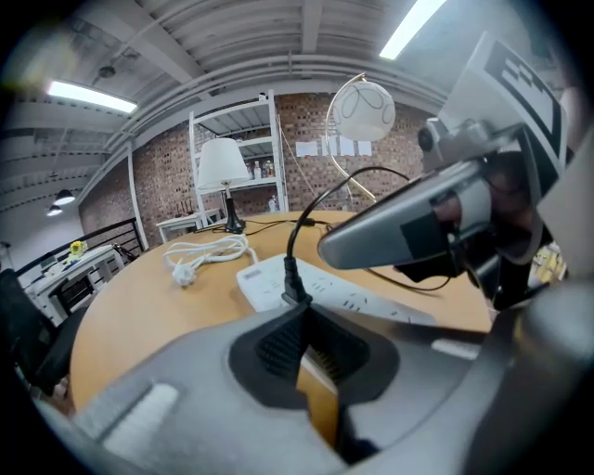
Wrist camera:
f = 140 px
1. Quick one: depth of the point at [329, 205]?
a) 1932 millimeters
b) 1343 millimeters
a)
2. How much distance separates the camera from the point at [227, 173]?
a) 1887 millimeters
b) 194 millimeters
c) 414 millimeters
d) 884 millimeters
c)
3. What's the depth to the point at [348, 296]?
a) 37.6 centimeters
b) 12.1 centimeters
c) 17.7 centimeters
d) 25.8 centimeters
b)
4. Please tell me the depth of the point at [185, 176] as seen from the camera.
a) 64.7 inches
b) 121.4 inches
a)
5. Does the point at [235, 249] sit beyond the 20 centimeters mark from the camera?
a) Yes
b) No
a)
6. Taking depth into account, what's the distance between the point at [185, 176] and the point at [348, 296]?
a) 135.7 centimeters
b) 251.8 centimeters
b)
